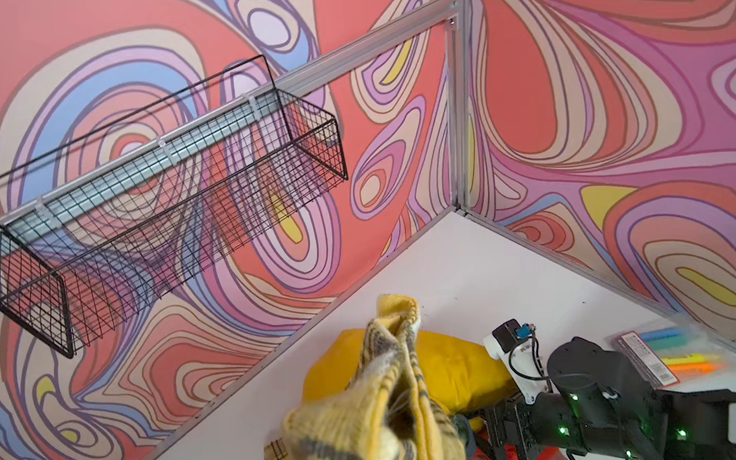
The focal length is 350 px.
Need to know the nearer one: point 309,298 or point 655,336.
Point 655,336.
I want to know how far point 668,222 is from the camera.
616mm.
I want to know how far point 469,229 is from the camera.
887mm.
